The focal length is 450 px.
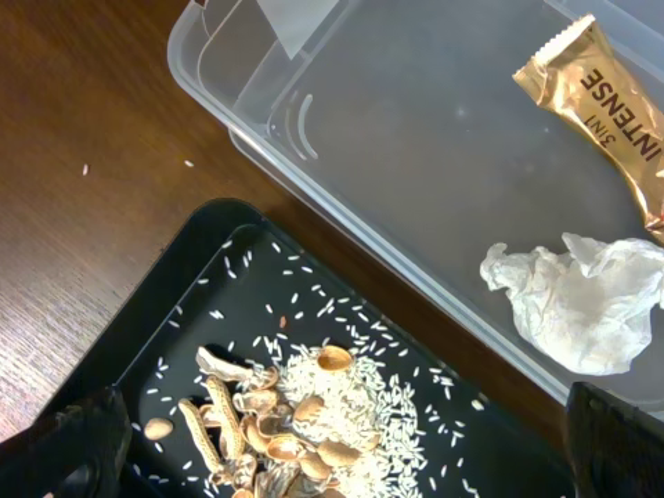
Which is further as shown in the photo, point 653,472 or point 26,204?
point 26,204

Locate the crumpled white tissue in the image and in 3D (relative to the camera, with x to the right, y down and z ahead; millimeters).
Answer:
[591, 296], at (117, 21, 196)

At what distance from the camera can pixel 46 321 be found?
0.29 meters

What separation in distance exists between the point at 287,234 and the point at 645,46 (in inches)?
9.25

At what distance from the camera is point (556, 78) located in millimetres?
229

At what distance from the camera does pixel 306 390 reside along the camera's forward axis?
264 mm

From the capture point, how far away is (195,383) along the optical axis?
277mm

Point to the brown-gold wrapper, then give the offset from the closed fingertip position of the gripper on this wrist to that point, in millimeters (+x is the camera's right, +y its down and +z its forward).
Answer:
(646, 166), offset (156, -76, 124)

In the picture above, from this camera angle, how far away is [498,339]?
0.25 m

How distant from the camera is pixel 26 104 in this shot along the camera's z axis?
30.7cm

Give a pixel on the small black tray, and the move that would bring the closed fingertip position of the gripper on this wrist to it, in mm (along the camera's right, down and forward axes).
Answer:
(170,332), offset (-102, 18, 186)

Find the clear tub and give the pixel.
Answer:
(390, 126)

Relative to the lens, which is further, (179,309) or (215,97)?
(179,309)

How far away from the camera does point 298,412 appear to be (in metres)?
0.26

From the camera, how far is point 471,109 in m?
0.26

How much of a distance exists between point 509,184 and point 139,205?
0.750 feet

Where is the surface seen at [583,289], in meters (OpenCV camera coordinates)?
(0.115, 0.019, 0.199)

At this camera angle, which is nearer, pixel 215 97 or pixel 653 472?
pixel 653 472

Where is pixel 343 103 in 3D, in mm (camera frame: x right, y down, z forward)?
(7, -89, 274)

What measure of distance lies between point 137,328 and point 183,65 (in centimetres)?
16.4

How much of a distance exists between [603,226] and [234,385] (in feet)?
0.77
